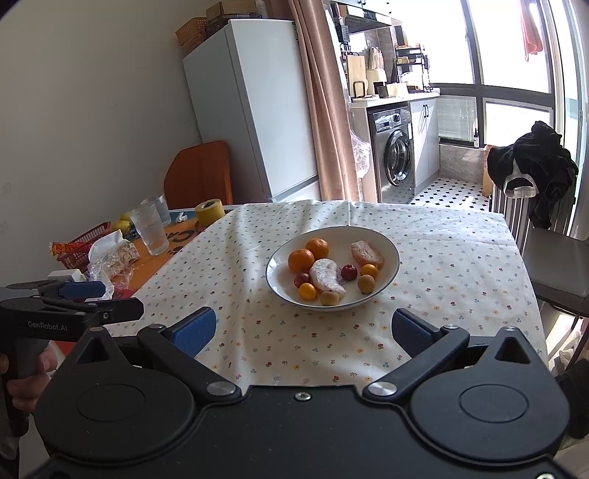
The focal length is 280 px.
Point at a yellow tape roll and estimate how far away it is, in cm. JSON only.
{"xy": [209, 212], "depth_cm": 73.0}
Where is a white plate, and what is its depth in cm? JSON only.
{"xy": [340, 237], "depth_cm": 50.0}
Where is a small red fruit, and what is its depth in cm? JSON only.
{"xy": [348, 272], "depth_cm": 42.4}
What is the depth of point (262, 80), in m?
1.064
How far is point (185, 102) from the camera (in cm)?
132.9
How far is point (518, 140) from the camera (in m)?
0.899
